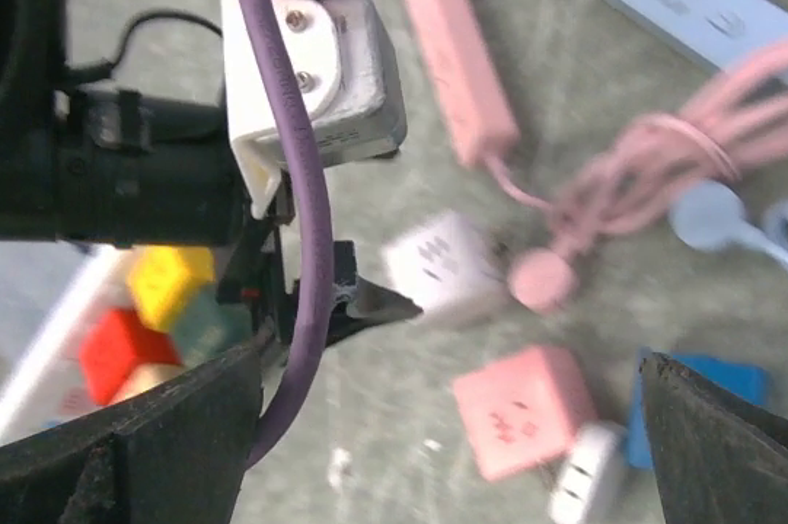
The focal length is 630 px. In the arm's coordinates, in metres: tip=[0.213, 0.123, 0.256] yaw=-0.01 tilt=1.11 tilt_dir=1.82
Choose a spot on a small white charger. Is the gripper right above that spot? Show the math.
Small white charger: pixel (589, 478)
Where the gripper would land: (672, 384)
Offset right in the picture ≈ -0.031 m
Offset up in the picture ≈ -0.047 m
Picture right, in the arm's axes = (cos(yaw), sin(yaw)) = (cos(-0.01), sin(-0.01)) = (1.000, -0.010)
Picture up, in the arm's axes = (-sin(yaw), cos(yaw)) = (0.010, 1.000)
Move = offset right * picture right + offset up * picture up = -0.031 * (1.000, -0.010) + (-0.047) * (0.010, 1.000) = (-0.031, -0.047) m
Goal = tip + move = (0.213, 0.123) + (-0.031, -0.047) = (0.182, 0.076) m
Distance to move = sqrt((-0.031)^2 + (-0.047)^2) = 0.056 m
Lined up (within 0.02 m)? 0.056 >= 0.02, so no
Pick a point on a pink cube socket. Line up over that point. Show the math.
Pink cube socket: pixel (525, 401)
Where the gripper would land: (672, 384)
Offset right in the picture ≈ -0.067 m
Offset up in the picture ≈ -0.009 m
Picture right, in the arm's axes = (cos(yaw), sin(yaw)) = (cos(-0.01), sin(-0.01)) = (1.000, -0.010)
Picture up, in the arm's axes = (-sin(yaw), cos(yaw)) = (0.010, 1.000)
Move = offset right * picture right + offset up * picture up = -0.067 * (1.000, -0.010) + (-0.009) * (0.010, 1.000) = (-0.067, -0.008) m
Goal = tip + move = (0.213, 0.123) + (-0.067, -0.008) = (0.146, 0.115) m
Distance to move = sqrt((-0.067)^2 + (-0.008)^2) = 0.067 m
Already lined up (within 0.02 m)? 0.067 >= 0.02, so no
